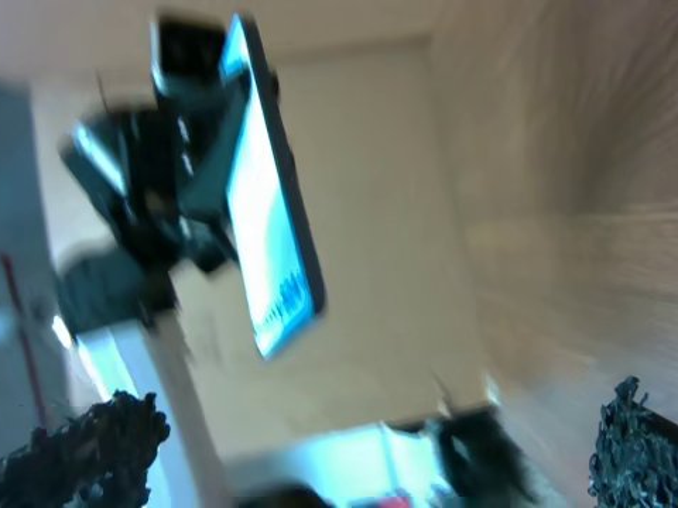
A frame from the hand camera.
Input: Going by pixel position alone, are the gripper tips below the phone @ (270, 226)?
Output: yes
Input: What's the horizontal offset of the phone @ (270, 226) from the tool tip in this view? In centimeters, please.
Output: left: 5.0 centimetres
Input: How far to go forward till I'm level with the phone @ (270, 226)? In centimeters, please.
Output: roughly 11.6 centimetres
